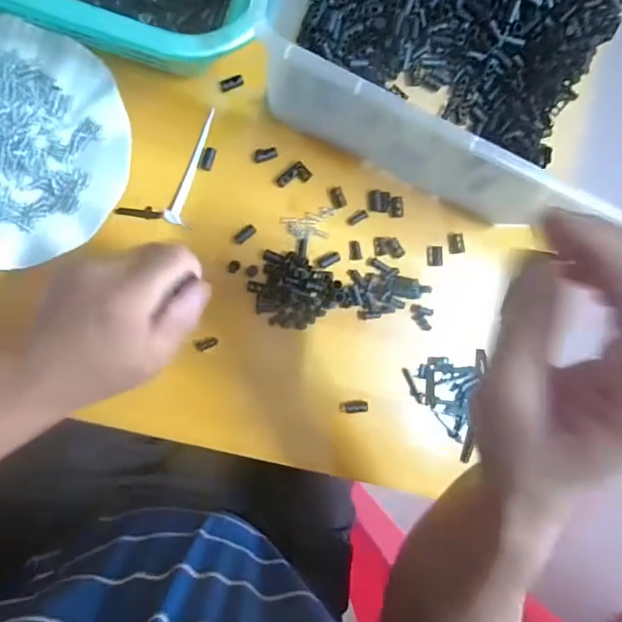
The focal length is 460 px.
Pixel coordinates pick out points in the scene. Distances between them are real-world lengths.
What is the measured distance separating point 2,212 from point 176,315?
0.590 feet

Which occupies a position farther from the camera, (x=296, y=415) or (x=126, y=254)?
(x=296, y=415)

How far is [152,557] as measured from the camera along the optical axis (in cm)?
31.9

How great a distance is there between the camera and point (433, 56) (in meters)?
0.411

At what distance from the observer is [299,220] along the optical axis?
1.289 ft

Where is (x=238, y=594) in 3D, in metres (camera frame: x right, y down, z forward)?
(-0.050, 0.187, 0.314)

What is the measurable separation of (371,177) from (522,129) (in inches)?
5.78

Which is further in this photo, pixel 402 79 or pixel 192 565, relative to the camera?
pixel 402 79

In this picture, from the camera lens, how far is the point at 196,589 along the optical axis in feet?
0.986

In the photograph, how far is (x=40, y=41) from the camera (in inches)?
12.70

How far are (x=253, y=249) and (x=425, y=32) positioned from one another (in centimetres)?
24.4

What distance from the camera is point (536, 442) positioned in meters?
0.201

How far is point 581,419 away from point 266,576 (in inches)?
10.02

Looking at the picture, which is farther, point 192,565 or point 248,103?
point 248,103

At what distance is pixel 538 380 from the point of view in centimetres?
19.9

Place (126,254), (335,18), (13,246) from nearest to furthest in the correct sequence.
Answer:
1. (126,254)
2. (13,246)
3. (335,18)

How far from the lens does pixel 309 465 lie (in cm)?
40.3

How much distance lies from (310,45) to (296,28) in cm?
2.0

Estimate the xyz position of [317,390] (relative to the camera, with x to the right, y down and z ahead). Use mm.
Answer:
(3, 68, 409)

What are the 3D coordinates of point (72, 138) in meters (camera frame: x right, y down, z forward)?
(-0.189, -0.136, 0.340)

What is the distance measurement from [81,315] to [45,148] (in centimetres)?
17.2

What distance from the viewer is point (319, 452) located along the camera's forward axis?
1.330 ft

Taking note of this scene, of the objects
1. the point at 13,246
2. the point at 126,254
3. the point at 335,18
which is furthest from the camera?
the point at 335,18
